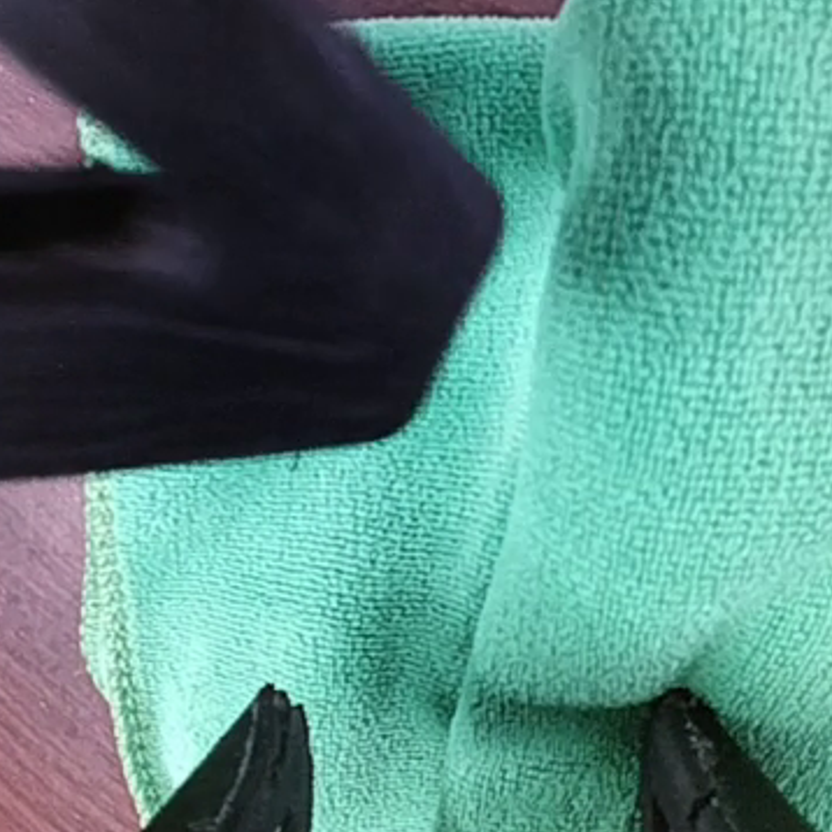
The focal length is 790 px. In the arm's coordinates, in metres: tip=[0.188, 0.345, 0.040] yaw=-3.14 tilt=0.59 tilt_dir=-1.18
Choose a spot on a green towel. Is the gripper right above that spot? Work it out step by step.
Green towel: at (719, 452)
Spot straight below the gripper: (473, 728)
Offset right in the image ~ 0.029 m
Offset up in the image ~ 0.038 m
Image right, in the arm's axes = (cos(yaw), sin(yaw)) = (cos(-3.14), sin(-3.14)) = (-1.000, -0.002)
Image up, in the arm's axes = (-sin(yaw), cos(yaw)) = (0.002, -1.000)
Move = offset right * image right + offset up * image up = 0.029 * (-1.000, -0.002) + 0.038 * (0.002, -1.000) = (-0.029, -0.038) m
Goal = tip + move = (0.188, 0.345) + (-0.029, -0.038) = (0.159, 0.307) m
Distance to move = sqrt((-0.029)**2 + (-0.038)**2) = 0.048 m
Lined up (within 0.02 m)? 0.048 >= 0.02, so no
